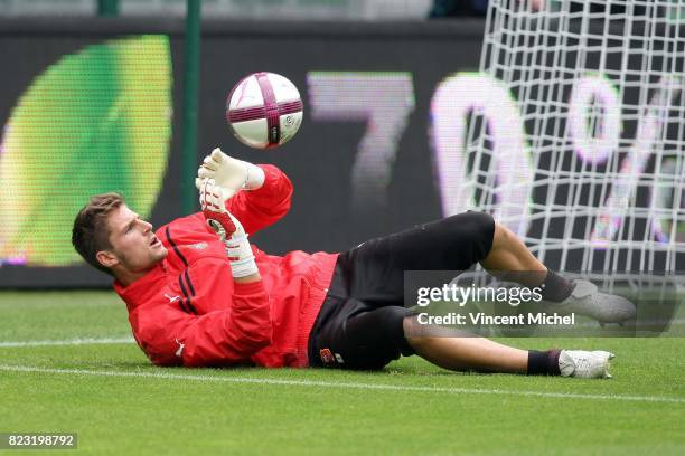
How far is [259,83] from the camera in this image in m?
15.4

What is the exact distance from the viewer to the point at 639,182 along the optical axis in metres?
22.4

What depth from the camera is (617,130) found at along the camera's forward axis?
23969mm

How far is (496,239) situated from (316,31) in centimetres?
1132

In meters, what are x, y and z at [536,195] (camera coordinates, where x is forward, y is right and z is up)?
(24.52, 1.53, 0.26)

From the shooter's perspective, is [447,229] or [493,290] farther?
[493,290]

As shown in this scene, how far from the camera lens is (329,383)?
43.5ft

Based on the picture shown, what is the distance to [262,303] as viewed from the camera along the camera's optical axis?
44.6 ft

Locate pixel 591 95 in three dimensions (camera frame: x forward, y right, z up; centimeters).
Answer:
(2395, 192, 102)

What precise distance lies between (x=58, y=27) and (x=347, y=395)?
12553 millimetres

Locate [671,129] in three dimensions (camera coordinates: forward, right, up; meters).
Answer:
(24.23, 2.57, 0.77)

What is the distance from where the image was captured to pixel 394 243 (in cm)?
1445

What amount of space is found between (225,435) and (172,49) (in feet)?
47.6

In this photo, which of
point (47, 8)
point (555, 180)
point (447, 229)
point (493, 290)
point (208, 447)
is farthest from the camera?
point (47, 8)

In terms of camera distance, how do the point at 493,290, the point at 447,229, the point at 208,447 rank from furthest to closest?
the point at 493,290, the point at 447,229, the point at 208,447

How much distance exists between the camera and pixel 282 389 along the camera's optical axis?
42.3 ft

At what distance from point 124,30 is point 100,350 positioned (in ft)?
27.3

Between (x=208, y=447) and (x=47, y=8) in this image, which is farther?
(x=47, y=8)

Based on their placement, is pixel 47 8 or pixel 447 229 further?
pixel 47 8

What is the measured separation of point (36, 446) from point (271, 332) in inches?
144

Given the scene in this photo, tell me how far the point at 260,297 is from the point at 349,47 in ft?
39.3

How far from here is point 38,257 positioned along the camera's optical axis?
2466cm

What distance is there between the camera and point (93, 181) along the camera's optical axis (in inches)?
969
